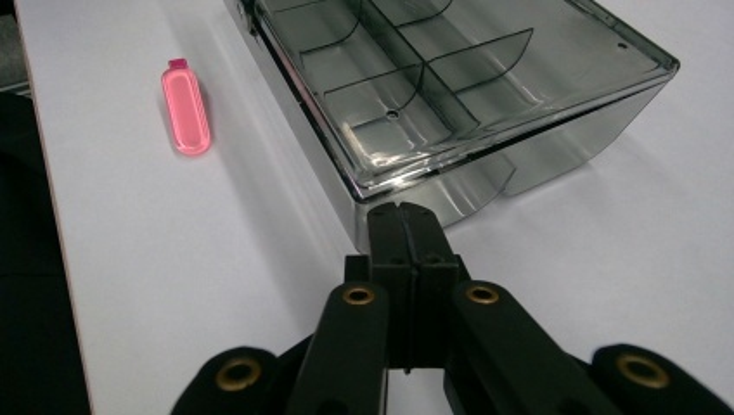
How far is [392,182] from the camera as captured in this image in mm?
103

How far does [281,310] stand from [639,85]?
144 mm

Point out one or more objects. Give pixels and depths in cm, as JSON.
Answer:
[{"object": "box", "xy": [449, 94], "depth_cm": 16.8}]

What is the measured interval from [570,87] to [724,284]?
0.097m

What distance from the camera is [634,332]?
0.427ft

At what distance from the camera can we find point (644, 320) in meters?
0.133

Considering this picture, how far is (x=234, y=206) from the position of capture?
0.149 meters

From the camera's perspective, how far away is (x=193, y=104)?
166 mm

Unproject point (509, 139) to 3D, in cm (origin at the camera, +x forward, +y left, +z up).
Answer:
(11.3, -4.3, 2.0)

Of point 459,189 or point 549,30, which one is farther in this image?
point 549,30

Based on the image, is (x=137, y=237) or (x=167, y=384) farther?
(x=137, y=237)

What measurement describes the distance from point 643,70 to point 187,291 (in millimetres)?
181

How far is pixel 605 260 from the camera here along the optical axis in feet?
0.473

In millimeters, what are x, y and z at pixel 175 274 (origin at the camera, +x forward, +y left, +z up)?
(134, 68, -24)

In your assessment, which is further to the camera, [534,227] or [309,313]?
[534,227]

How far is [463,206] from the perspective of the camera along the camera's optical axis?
0.455 ft

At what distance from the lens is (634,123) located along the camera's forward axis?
18.4 centimetres

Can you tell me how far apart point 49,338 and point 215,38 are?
6.26 inches
